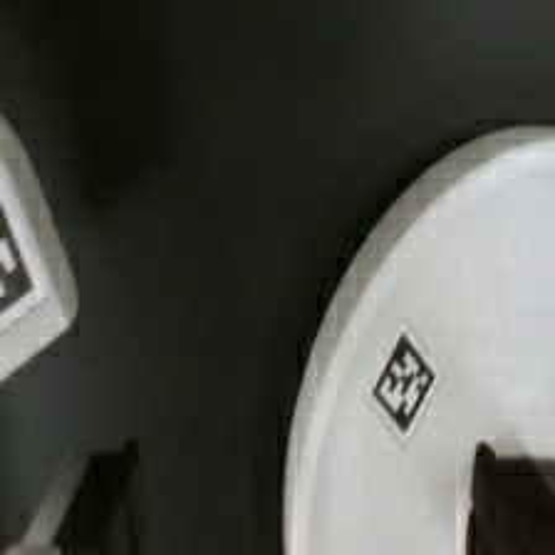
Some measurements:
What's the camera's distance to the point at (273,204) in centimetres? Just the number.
15.6
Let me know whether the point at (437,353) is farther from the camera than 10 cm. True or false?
True.
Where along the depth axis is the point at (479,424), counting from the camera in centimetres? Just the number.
18.3
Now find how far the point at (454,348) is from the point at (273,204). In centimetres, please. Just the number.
8.9
